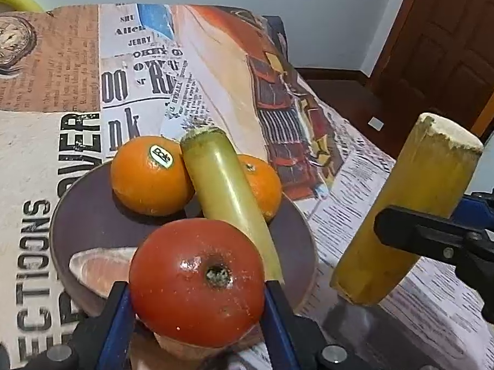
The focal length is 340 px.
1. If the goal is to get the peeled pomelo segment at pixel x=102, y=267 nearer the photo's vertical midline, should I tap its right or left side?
left
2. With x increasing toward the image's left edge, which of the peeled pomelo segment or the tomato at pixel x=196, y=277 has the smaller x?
the tomato
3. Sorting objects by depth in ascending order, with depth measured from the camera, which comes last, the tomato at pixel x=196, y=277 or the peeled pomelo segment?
the peeled pomelo segment
